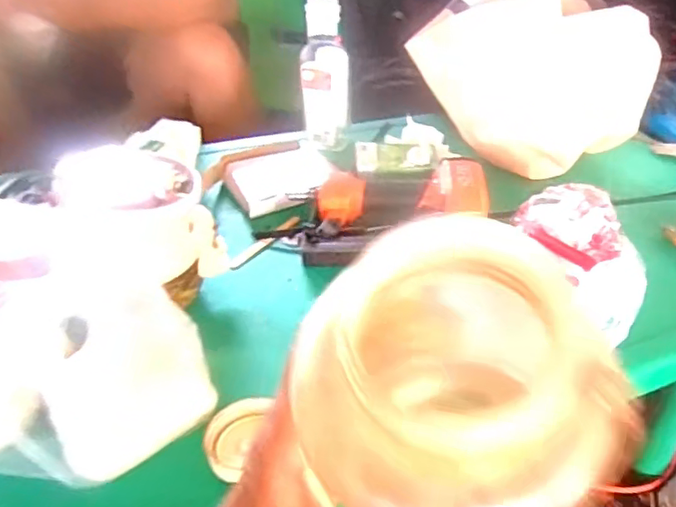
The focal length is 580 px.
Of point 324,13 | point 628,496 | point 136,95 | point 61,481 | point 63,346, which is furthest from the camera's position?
point 136,95

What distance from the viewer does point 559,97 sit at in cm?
77.7

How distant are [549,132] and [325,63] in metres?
0.318

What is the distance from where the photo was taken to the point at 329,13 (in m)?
0.779

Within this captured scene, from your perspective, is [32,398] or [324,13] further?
[324,13]

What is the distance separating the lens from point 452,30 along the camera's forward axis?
0.795 m

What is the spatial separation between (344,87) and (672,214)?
0.482 meters

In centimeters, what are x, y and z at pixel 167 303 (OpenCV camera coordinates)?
(-13.3, 4.2, 50.1)

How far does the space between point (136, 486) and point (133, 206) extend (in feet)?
0.753

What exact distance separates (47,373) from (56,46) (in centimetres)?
92.6

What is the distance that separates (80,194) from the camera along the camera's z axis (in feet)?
1.727

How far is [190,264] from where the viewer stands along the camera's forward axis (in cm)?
57.4

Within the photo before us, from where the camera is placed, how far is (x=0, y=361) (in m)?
0.489

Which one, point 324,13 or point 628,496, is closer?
point 324,13

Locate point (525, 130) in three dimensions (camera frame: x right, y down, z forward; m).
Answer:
(0.259, -0.169, 0.776)

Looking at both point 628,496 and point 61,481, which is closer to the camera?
point 61,481

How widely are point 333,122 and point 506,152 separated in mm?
251

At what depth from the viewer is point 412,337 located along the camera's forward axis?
0.763ft

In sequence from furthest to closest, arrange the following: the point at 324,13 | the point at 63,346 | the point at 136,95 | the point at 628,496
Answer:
the point at 136,95
the point at 628,496
the point at 324,13
the point at 63,346

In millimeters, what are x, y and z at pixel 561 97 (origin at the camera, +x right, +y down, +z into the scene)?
(311, -217, 777)

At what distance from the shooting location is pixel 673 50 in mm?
2284

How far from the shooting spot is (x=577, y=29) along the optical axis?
794 millimetres

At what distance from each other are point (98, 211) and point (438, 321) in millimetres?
384
